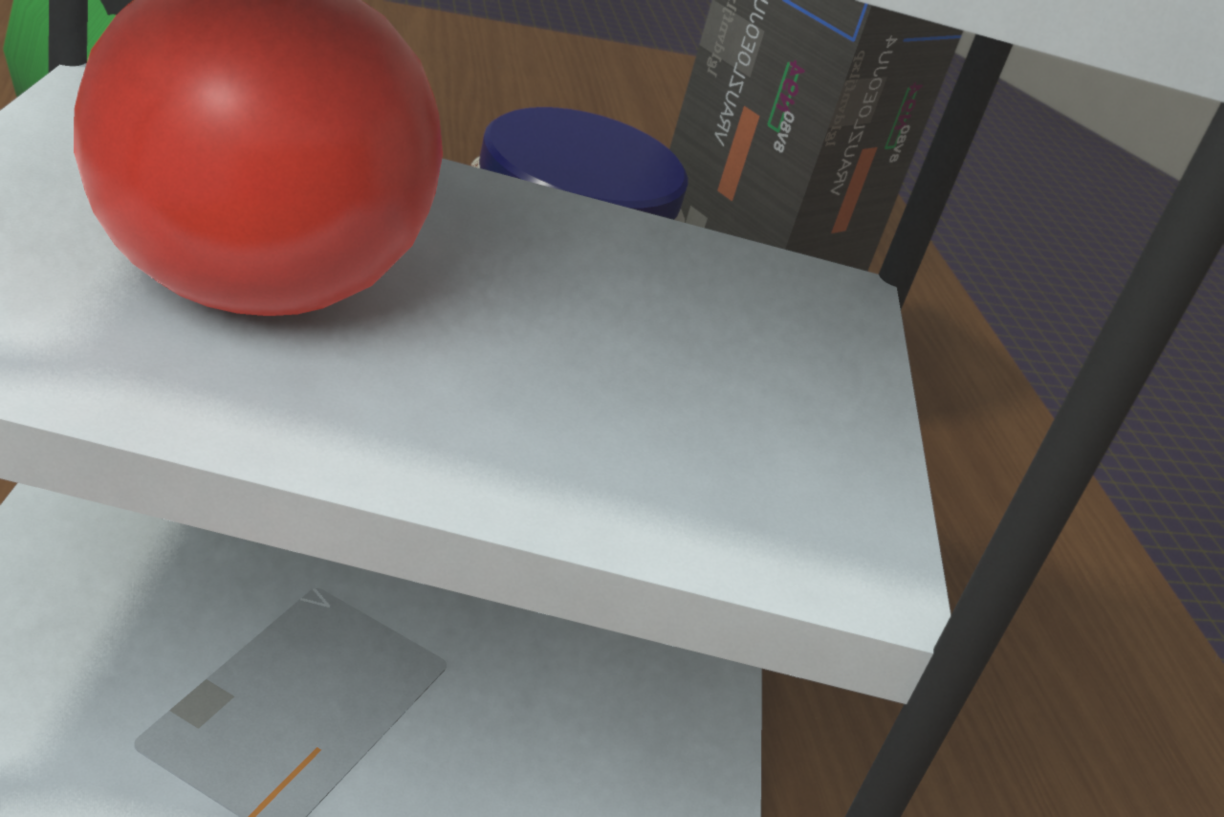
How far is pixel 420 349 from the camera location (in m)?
0.33

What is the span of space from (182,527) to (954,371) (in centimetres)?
41.9

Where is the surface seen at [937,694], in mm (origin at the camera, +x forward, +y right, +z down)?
(281, 68, 60)

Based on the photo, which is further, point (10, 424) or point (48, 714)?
point (48, 714)

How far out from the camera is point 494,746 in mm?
415

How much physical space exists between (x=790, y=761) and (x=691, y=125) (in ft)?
0.89

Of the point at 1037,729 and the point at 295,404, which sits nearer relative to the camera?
the point at 295,404

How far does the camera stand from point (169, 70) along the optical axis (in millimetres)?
274

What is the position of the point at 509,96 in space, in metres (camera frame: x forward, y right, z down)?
(0.869, -0.066, -0.202)

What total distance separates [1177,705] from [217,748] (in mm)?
368

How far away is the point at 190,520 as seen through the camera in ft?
0.92

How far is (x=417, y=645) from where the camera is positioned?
0.44 m

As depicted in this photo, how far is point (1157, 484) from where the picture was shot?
2026 mm

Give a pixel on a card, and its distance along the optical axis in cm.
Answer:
[292, 709], 40.7 cm

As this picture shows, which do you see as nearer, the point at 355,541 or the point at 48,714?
the point at 355,541

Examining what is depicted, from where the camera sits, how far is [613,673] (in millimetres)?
452

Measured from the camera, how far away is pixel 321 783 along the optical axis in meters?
0.39

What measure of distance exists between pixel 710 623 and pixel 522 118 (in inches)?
12.12
